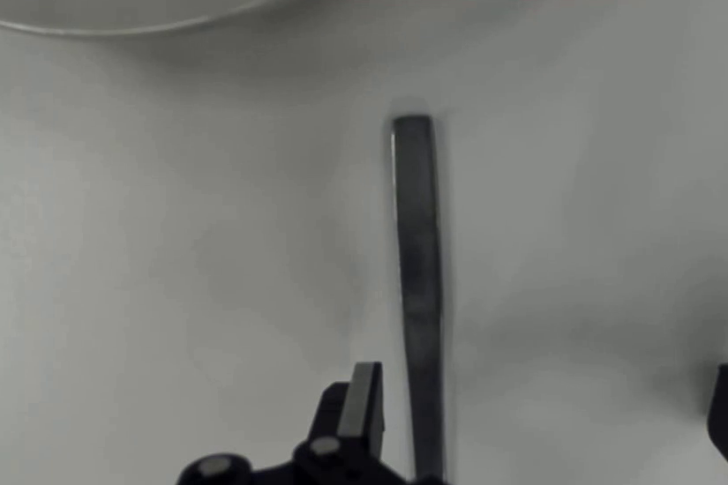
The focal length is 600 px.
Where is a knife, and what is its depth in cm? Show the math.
Position in the image: (419, 257)
Edge pixels: (402, 298), (444, 295)
Size in the image = √((444 − 402)² + (298 − 295)²) = 42 px
Physical size ≈ 1.1 cm
Depth = focal length × physical size ÷ size in the image = 600 × 1.1 ÷ 42 = 15.7 cm
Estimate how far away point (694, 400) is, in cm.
16.0
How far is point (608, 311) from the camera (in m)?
0.155
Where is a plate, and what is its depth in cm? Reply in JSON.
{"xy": [90, 27], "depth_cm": 13.1}
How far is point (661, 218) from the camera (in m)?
0.145
